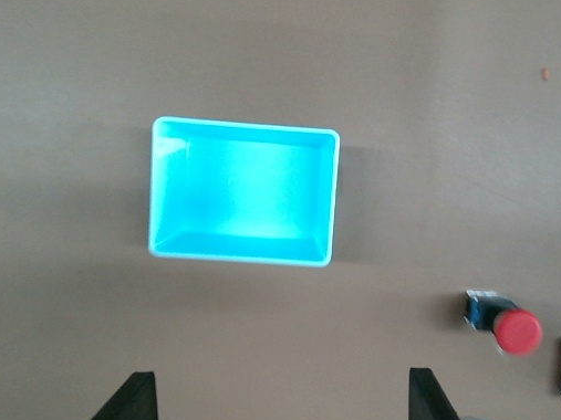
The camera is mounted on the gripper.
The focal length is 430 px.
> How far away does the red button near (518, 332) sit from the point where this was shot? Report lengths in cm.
Roughly 34.1 cm.
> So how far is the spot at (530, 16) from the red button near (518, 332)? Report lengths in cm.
Roughly 28.8 cm.
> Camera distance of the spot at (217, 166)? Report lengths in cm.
Roughly 41.1 cm.
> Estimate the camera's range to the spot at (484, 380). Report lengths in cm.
Roughly 42.3 cm.
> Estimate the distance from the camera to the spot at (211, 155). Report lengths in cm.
Roughly 41.1 cm.
